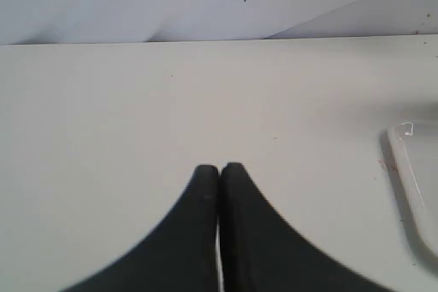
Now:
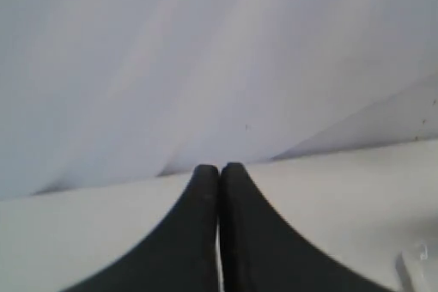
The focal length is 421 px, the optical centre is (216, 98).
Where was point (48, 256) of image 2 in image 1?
[34, 103]
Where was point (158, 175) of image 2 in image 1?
[147, 41]
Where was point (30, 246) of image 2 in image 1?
[15, 94]
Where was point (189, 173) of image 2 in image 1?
[181, 44]
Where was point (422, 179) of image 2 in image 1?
[418, 69]
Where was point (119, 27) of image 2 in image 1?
out of view
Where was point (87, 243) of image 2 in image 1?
[74, 96]
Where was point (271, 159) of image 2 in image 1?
[267, 38]
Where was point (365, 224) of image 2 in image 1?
[355, 103]
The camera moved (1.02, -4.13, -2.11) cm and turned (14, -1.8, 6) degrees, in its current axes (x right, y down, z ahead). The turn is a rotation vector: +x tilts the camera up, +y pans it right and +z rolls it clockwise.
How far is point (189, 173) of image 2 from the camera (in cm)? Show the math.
Match in image 1: (181, 44)
Lens distortion: small
Without the rotation = (181, 44) rotated by (-14, 1.8, -6) degrees = (194, 150)
Shift in y = 150 - 173 = -23 px
Pixels from centre = 150 - 98 = 52 px
Depth = (focal length * move down - pixels from centre * move ahead) / shift = (421 * (-4.13) - 52 * (-2.11)) / (-23) = (-1738.73 - (-109.72)) / (-23) = -1629.01 / (-23) = 70.8 cm
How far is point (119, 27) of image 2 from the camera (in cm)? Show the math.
Match in image 1: out of view, so can't triangulate
Depth by eye: about 61.2 cm
